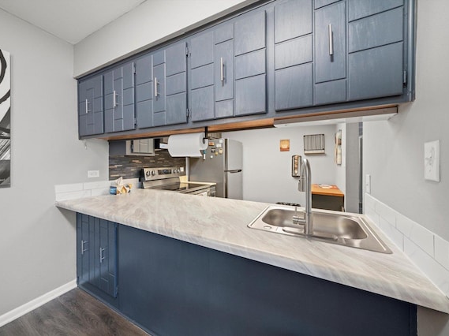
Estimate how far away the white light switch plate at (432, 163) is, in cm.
63.3
